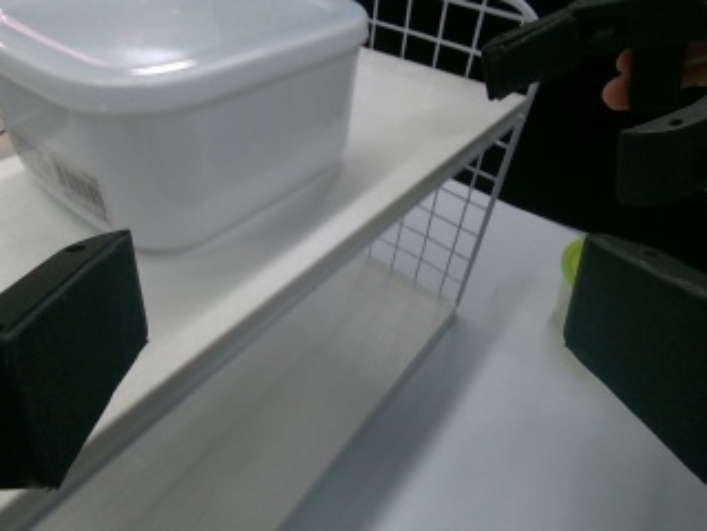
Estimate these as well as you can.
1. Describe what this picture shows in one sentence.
A white lidded container sits on the upper shelf of a white rack with wire grid sides, with dark gripper jaws in the foreground and a green-topped object partly hidden on the right.
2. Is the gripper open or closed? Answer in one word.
Open
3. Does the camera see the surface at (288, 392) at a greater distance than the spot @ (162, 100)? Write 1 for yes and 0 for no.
1
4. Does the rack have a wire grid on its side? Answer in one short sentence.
Yes, the rack has a white wire grid at its end.
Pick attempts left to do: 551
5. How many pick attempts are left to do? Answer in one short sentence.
There are 551 pick attempts left to do.
